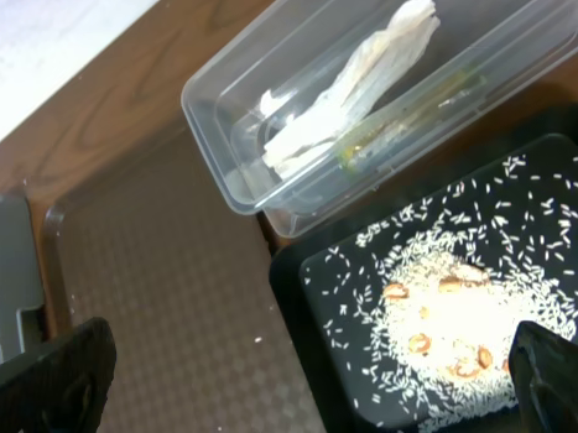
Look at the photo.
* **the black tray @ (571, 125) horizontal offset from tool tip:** Right: 189 mm.
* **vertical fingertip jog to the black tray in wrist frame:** Up: 6 mm.
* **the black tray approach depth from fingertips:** 216 mm.
